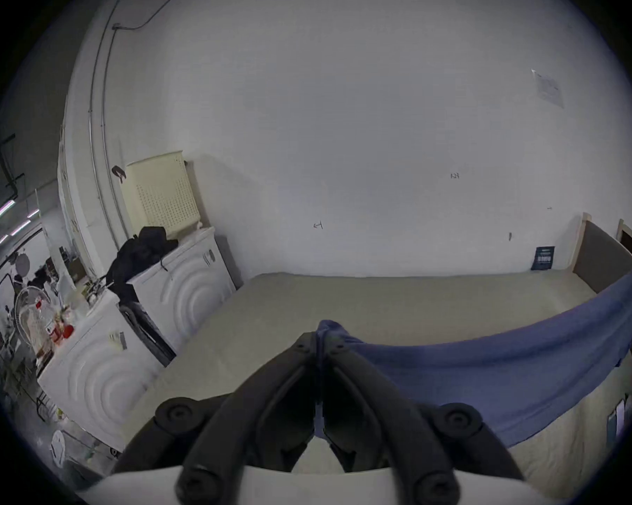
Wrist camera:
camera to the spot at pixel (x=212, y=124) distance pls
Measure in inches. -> Somewhere near 33.4 in.
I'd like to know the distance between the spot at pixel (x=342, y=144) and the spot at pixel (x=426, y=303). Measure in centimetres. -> Estimated: 73.0 cm.
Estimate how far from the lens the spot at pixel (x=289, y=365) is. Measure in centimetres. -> Somewhere near 7.7 cm.
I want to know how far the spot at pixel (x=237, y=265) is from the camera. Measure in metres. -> It's 1.265 m away.
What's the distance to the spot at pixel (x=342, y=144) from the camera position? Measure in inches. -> I'd estimate 29.2 in.
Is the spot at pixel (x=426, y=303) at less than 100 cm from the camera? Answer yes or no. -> Yes
